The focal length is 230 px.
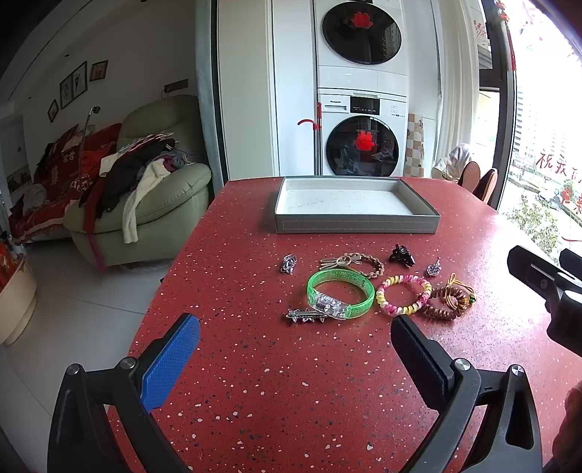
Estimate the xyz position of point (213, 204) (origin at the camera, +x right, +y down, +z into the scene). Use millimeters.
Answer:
(-183, -76, 511)

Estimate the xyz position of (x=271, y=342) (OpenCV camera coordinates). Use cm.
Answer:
(-1.9, 10.2, 20.3)

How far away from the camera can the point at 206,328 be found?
0.218m

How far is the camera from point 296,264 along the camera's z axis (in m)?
0.304

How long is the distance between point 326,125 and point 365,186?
96.4 centimetres

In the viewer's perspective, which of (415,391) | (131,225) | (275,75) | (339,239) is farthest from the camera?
(275,75)

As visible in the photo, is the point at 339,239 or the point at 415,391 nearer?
the point at 415,391

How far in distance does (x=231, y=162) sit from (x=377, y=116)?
3.099 ft

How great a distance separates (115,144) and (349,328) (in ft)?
6.869

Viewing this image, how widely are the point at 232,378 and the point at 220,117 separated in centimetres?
122.3

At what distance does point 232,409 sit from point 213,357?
0.058 meters

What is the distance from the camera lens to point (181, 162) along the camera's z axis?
1110 millimetres

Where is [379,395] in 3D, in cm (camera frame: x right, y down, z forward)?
(7.4, 13.1, 14.5)

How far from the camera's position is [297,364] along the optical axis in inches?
7.08

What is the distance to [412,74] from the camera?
3.811 ft

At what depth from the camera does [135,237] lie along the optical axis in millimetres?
936

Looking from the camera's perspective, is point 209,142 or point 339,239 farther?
point 209,142

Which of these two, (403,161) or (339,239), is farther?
(403,161)

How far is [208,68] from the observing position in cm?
90.3

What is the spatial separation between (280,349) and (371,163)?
1.455 m

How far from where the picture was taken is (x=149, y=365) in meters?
0.062

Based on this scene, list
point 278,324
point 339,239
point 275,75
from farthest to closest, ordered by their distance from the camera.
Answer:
1. point 275,75
2. point 339,239
3. point 278,324

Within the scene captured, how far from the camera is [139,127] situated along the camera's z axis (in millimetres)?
1286
